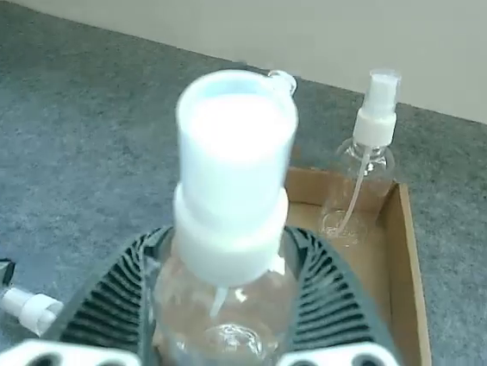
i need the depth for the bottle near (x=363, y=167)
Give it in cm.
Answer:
around 25 cm
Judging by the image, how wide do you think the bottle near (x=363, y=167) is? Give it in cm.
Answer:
around 4 cm
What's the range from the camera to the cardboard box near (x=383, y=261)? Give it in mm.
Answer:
around 298 mm
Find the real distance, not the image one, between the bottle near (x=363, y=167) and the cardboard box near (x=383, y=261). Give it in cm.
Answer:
around 9 cm
